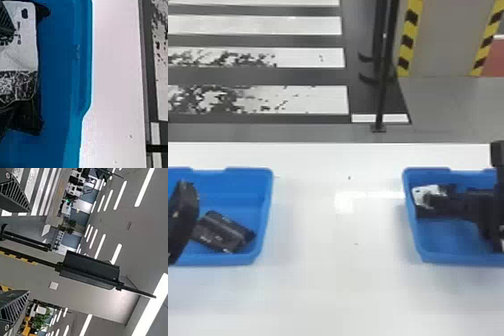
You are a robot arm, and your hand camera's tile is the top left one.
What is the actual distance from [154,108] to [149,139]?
0.24m

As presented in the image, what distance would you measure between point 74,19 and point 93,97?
11.6 centimetres

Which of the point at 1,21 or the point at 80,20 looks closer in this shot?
the point at 1,21

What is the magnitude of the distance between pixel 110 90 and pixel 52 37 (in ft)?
0.43

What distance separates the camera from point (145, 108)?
1.63 metres

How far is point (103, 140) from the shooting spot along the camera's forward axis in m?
0.28

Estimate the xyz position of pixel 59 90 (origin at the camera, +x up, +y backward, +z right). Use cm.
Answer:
(-0.5, -19.3, -2.1)

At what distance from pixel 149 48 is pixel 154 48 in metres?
0.06

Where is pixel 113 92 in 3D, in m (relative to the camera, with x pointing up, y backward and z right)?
(-0.012, -0.314, 0.041)

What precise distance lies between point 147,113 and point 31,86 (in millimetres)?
1548

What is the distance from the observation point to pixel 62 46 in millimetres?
202

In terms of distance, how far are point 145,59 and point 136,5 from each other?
1.41 meters

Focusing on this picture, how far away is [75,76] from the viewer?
18.8 centimetres

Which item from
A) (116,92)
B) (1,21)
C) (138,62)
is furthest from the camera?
(138,62)

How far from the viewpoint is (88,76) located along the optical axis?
18.9cm

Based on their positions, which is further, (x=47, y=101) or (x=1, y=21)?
(x=47, y=101)

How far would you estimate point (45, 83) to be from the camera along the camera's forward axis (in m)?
0.20

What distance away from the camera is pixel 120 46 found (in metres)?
0.34

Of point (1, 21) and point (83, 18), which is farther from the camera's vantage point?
point (83, 18)

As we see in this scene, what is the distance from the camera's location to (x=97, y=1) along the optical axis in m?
0.33

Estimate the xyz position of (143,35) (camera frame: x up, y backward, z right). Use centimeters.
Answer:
(39.2, -179.5, 48.2)

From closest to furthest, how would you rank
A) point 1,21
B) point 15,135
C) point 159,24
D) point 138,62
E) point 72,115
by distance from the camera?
point 1,21
point 72,115
point 15,135
point 138,62
point 159,24

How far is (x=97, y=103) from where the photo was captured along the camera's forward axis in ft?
0.95
